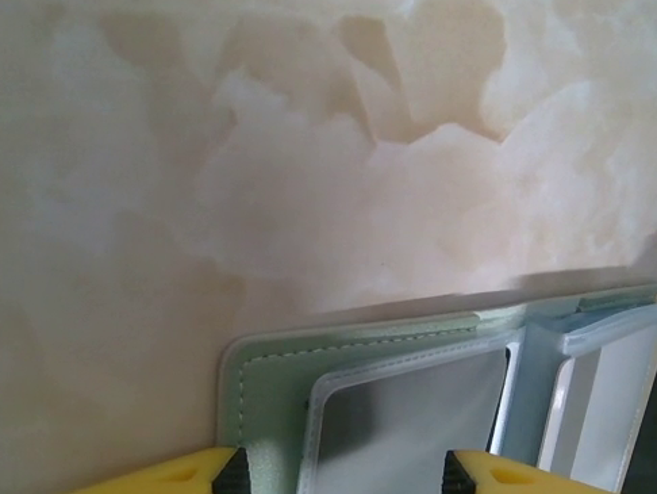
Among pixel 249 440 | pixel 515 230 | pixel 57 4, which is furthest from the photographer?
pixel 515 230

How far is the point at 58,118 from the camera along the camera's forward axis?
6.8cm

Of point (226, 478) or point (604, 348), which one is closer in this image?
point (226, 478)

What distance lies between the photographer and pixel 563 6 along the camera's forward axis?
0.12m

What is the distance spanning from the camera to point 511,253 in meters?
0.12

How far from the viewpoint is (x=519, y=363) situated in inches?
4.99

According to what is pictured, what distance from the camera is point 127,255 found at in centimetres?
7.6

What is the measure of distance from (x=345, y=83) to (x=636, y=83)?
0.09 metres

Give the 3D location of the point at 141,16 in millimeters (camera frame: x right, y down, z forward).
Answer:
(-24, -30, 71)

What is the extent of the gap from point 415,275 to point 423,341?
1.4cm

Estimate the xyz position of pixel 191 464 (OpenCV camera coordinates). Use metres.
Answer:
(-0.021, 0.034, 0.080)

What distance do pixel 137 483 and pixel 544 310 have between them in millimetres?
104

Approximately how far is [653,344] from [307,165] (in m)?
0.12

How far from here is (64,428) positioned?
76 millimetres

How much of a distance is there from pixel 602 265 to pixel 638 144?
3.5 centimetres

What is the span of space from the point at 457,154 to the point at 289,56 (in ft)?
0.14

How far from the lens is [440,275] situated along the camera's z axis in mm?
113

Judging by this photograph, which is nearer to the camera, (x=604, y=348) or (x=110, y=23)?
(x=110, y=23)

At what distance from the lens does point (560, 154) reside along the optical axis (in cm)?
12.7

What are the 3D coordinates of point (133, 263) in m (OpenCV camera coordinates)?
(-0.028, 0.002, 0.077)

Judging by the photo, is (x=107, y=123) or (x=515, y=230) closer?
(x=107, y=123)

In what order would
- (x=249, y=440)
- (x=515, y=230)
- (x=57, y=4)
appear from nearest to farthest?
(x=57, y=4)
(x=249, y=440)
(x=515, y=230)

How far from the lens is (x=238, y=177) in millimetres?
83
